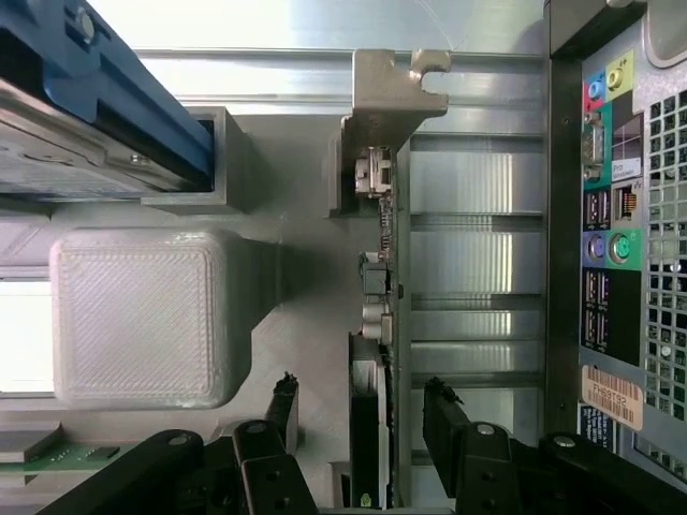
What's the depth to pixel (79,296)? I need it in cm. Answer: 6.2
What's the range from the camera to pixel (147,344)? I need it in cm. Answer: 6.2
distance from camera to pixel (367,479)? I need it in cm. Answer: 13.2
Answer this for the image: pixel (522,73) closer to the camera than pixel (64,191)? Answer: No.
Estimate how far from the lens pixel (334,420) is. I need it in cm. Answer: 20.7
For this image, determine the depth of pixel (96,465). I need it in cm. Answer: 17.7
